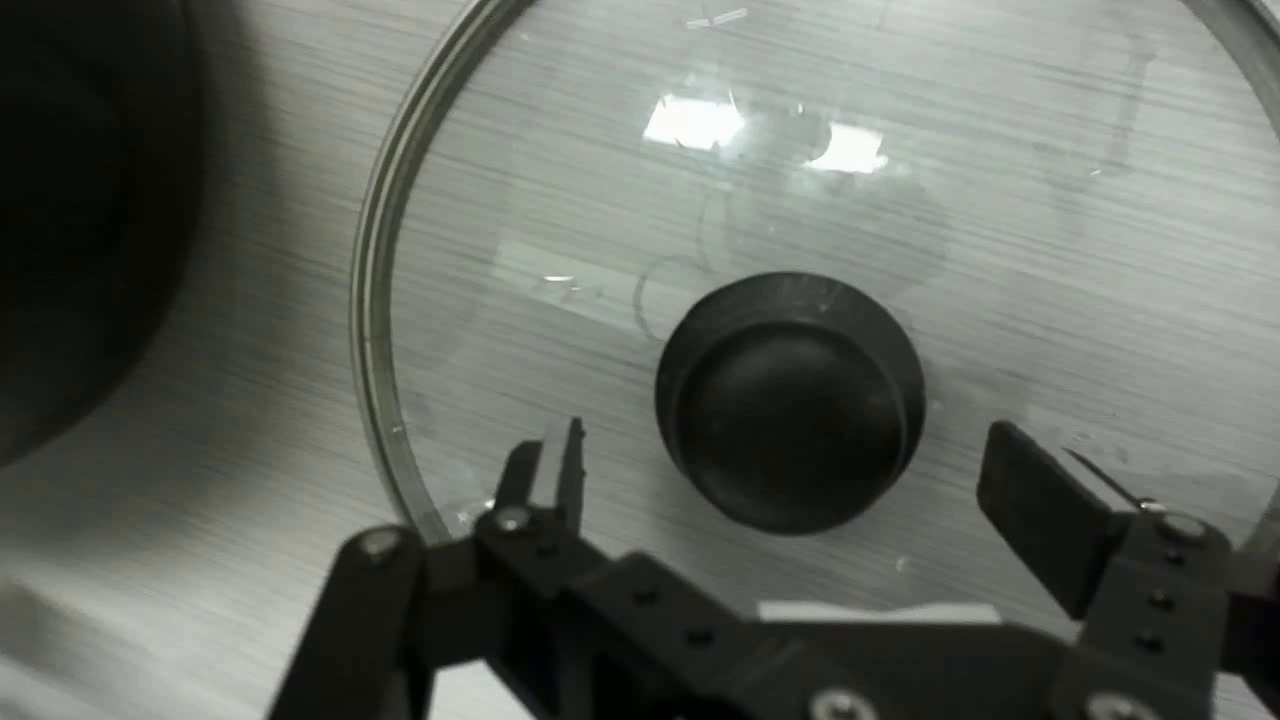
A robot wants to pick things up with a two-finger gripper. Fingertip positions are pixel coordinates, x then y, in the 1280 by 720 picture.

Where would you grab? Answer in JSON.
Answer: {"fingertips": [[623, 357], [950, 409]]}

